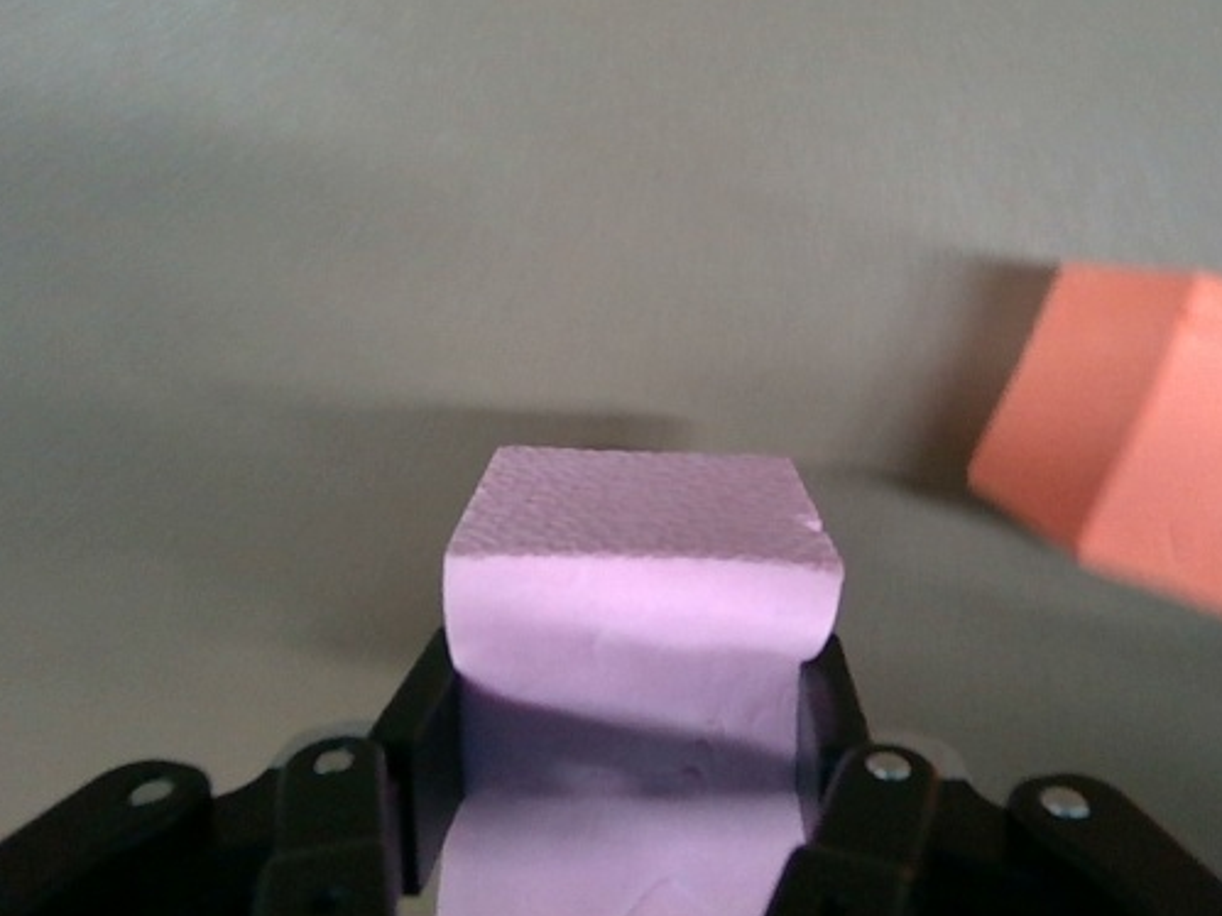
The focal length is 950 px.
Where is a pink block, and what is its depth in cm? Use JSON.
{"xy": [642, 598], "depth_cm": 13.7}
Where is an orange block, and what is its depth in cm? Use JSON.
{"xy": [1213, 444], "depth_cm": 19.1}
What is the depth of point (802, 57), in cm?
23.0
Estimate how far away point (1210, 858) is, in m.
0.274
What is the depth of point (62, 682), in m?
0.235
